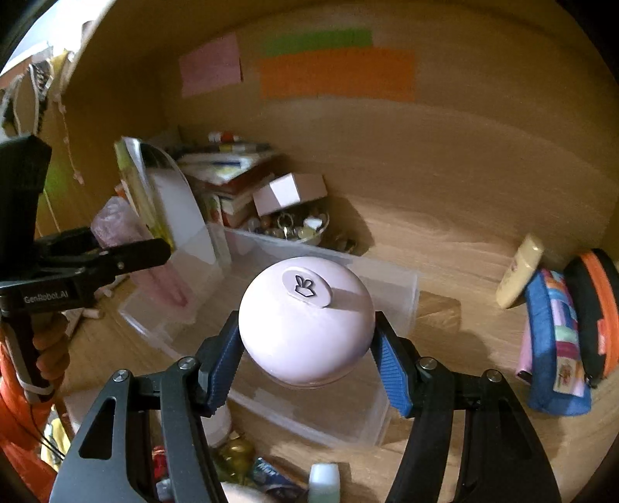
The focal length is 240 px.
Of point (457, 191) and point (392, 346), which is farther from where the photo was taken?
point (457, 191)

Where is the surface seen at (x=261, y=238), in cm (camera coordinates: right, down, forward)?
(-4.8, -2.0, 25.5)

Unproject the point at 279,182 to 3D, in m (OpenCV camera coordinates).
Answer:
(-0.032, -0.089, 0.273)

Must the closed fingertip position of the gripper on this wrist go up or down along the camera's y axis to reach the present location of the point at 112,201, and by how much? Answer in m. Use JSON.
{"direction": "up", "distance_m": 0.080}

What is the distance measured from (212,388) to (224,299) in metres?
0.24

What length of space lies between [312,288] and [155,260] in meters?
0.11

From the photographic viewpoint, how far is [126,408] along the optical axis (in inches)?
1.77

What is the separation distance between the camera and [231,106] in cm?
30.5

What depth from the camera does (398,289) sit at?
221mm

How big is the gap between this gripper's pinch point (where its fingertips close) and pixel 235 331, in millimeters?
45

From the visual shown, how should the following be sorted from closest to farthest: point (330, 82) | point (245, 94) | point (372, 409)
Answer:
point (372, 409) < point (330, 82) < point (245, 94)

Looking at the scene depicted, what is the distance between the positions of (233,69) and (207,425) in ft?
1.40

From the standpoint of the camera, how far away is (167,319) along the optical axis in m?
0.24

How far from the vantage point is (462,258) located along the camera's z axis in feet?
0.91

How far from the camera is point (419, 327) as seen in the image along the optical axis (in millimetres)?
237

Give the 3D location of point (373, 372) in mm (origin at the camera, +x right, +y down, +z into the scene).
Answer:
(65, 111, 207)

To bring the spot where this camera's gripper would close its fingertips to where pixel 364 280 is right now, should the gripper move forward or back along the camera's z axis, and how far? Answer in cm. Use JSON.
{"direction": "forward", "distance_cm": 10.4}

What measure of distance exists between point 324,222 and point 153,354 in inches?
10.79

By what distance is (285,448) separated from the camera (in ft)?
0.51

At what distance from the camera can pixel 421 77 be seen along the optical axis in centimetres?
17.6

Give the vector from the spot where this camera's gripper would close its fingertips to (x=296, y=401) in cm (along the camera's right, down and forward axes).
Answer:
(-1.0, 9.6, 6.2)

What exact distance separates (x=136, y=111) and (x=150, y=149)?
239mm

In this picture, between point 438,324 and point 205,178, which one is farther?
point 205,178

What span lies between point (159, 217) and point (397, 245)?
0.38 metres

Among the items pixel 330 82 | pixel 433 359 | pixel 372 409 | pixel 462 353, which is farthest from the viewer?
pixel 330 82

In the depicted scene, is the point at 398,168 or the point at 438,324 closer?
the point at 438,324

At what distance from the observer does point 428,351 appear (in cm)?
21.3
